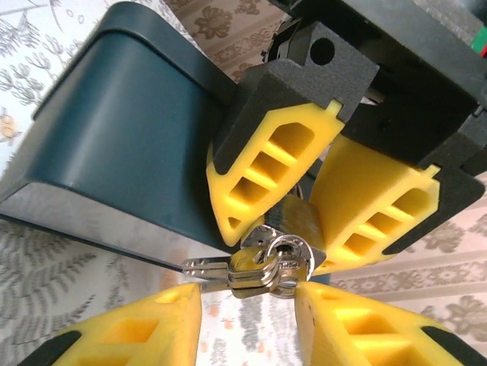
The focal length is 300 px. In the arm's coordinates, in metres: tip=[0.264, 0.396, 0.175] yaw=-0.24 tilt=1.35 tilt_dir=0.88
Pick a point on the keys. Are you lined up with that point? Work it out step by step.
Keys: pixel (243, 268)
Where the gripper would land if lowered vertically: (249, 296)
Error right in the picture ~ 0.001 m
Error up in the picture ~ 0.009 m
Picture right, in the arm's axes = (cos(yaw), sin(yaw)) = (cos(-0.24), sin(-0.24)) = (0.971, -0.238)
Picture up, in the arm's axes = (-sin(yaw), cos(yaw)) = (0.238, 0.971)
Move = error right * picture right + error up * picture up = 0.001 * (0.971, -0.238) + 0.009 * (0.238, 0.971) = (0.003, 0.009) m
Target = tip + move = (0.264, 0.396) + (0.003, 0.009) = (0.267, 0.405) m
Distance to move = sqrt(0.003**2 + 0.009**2) = 0.009 m
Lined up (within 0.02 m)? 0.009 < 0.02, so yes
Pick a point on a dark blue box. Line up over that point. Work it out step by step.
Dark blue box: pixel (114, 130)
Where the gripper would land if lowered vertically: (249, 296)
Error right in the picture ~ -0.048 m
Error up in the picture ~ 0.042 m
Picture right, in the arm's axes = (cos(yaw), sin(yaw)) = (cos(-0.24), sin(-0.24)) = (0.971, -0.238)
Picture up, in the arm's axes = (-sin(yaw), cos(yaw)) = (0.238, 0.971)
Move = error right * picture right + error up * picture up = -0.048 * (0.971, -0.238) + 0.042 * (0.238, 0.971) = (-0.037, 0.052) m
Target = tip + move = (0.264, 0.396) + (-0.037, 0.052) = (0.227, 0.448) m
Distance to move = sqrt((-0.037)**2 + 0.052**2) = 0.064 m
Lined up already (within 0.02 m)? 0.064 >= 0.02, so no
